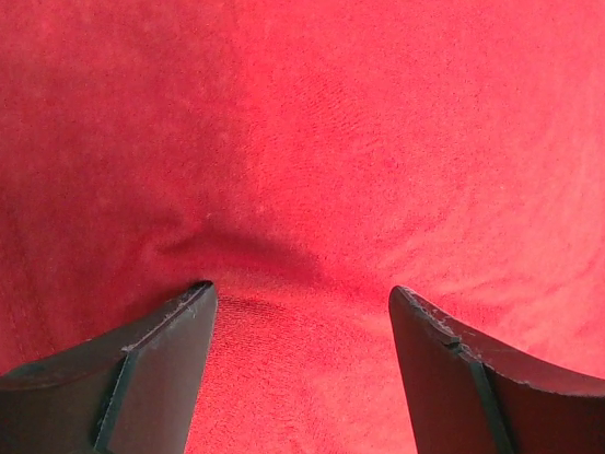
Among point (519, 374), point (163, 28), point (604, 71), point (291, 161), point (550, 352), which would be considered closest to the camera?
point (519, 374)

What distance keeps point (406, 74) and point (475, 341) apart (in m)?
0.125

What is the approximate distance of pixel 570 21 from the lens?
24.2 cm

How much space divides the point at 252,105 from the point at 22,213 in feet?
0.250

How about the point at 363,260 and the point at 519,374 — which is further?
the point at 363,260

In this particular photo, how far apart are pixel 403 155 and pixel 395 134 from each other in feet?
0.036

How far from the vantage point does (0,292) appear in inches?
4.50

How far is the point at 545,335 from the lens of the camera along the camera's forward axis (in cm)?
30.4

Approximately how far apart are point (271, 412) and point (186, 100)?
12.7 centimetres

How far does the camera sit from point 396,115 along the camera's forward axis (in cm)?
18.3

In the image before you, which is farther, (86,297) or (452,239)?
(452,239)

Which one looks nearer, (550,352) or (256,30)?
(256,30)

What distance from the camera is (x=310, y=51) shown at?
154 mm

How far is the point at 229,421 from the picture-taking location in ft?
0.541

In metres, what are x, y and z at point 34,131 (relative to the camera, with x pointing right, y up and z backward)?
(-0.070, 0.025, -0.112)

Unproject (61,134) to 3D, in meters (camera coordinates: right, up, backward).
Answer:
(-0.065, 0.025, -0.116)

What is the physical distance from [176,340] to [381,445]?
0.526 feet

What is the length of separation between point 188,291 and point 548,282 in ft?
0.843

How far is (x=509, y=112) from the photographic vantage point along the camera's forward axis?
22.7cm

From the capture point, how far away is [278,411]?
17.8 cm

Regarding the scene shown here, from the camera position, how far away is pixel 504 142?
0.230 metres

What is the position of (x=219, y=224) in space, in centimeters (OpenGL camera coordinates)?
(-2.8, 0.1, -14.7)

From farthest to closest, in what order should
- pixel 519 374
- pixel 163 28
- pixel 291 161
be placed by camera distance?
1. pixel 291 161
2. pixel 163 28
3. pixel 519 374
